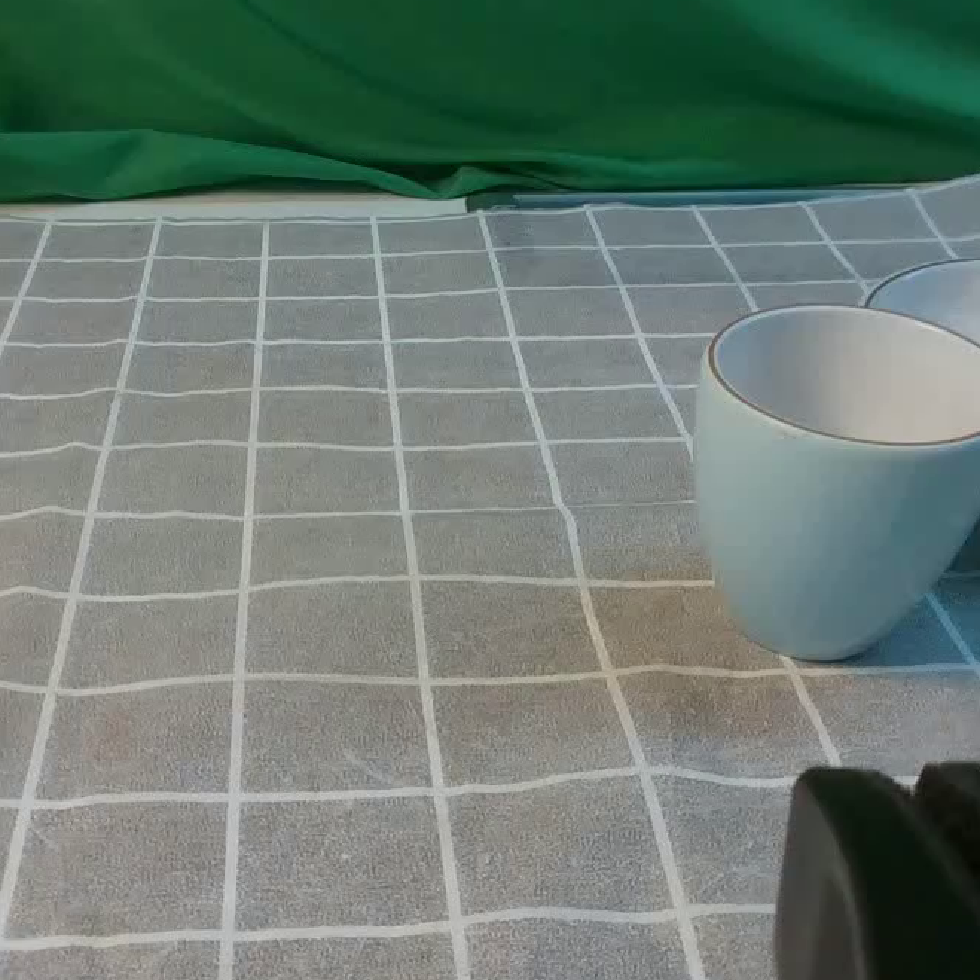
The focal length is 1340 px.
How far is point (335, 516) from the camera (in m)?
0.41
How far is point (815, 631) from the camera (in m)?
0.35
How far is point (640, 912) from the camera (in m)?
0.29
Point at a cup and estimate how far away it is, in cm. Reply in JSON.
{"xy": [843, 482], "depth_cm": 30.9}
